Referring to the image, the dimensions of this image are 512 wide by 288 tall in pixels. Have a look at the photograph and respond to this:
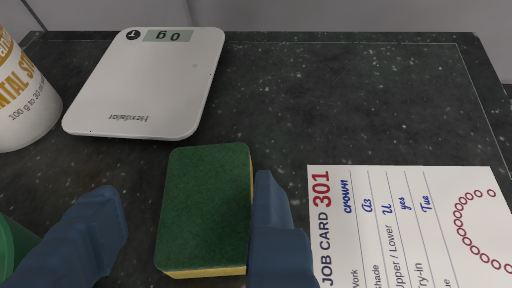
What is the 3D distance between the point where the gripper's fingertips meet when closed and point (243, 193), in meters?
0.02

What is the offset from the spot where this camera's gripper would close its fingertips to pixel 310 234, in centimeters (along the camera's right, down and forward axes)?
(4.1, 3.4, 2.9)

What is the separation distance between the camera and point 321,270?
0.20 metres

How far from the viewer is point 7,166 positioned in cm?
28.2

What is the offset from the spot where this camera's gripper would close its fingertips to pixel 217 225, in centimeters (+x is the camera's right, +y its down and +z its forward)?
(-2.7, 2.1, 0.6)

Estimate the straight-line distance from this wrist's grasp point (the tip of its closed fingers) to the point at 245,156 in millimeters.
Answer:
44

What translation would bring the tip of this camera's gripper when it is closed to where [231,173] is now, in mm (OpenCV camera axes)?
(-19, -12, 28)

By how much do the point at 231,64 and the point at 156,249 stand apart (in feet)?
0.73

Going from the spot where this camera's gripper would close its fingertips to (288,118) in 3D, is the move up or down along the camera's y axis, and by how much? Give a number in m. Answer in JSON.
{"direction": "up", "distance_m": 0.059}

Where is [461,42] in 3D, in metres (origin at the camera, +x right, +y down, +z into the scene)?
(0.237, -0.117, 0.336)

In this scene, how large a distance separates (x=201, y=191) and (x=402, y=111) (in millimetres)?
204

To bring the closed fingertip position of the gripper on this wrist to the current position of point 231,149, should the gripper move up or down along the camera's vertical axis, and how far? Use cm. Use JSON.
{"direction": "up", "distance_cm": 3.0}

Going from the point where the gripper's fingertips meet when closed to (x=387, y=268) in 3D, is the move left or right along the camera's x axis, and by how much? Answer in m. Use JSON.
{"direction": "right", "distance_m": 0.090}

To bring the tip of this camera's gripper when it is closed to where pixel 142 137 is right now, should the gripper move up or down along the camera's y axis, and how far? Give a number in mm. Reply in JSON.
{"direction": "up", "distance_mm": 40}

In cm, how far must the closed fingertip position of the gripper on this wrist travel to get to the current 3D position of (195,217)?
4.7

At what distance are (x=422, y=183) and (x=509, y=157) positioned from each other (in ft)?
0.28

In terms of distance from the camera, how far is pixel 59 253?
119 mm

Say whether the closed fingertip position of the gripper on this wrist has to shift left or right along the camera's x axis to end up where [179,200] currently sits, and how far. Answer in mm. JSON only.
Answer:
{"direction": "left", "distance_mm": 56}

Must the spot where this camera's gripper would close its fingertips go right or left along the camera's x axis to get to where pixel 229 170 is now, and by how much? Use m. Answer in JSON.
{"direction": "left", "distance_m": 0.021}

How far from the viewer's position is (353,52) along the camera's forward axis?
1.096 ft
